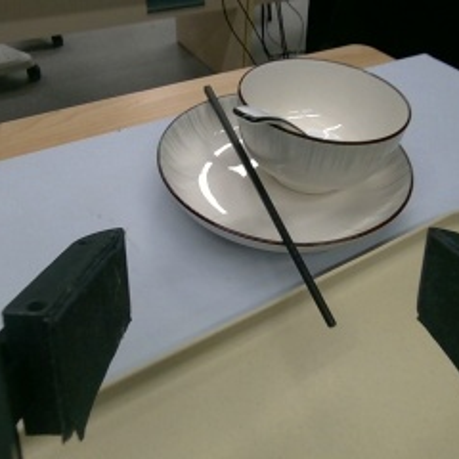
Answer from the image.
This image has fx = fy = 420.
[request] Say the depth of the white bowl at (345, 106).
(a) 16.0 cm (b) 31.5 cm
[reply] b
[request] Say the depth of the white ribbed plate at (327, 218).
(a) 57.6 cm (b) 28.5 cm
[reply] b
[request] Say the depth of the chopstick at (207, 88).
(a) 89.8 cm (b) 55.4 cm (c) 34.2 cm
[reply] c
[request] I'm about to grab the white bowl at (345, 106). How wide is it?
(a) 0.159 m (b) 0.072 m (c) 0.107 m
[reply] c
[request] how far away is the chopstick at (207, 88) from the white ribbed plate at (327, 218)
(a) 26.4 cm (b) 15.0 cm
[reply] b
